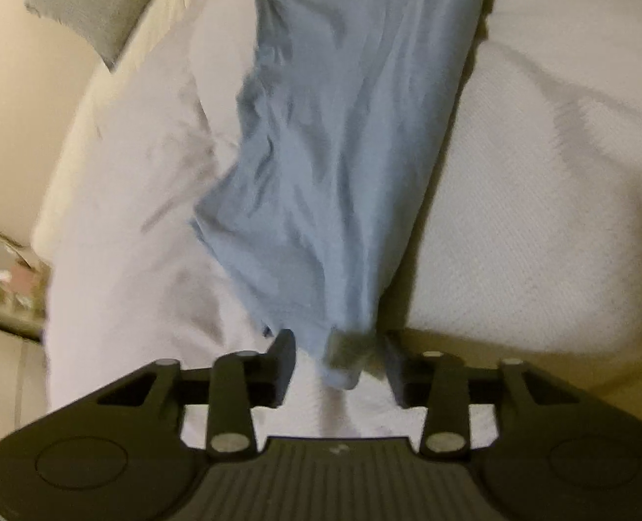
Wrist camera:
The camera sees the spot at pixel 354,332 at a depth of 152 millimetres.
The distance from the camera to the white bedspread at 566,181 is 115 millimetres.
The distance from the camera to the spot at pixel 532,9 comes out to 139 millimetres.
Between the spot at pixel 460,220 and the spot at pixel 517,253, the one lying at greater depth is the spot at pixel 460,220.
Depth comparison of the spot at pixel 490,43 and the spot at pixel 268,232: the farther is the spot at pixel 268,232.
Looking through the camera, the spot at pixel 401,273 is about 164 millimetres away.
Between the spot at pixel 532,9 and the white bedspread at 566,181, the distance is 110 millimetres.
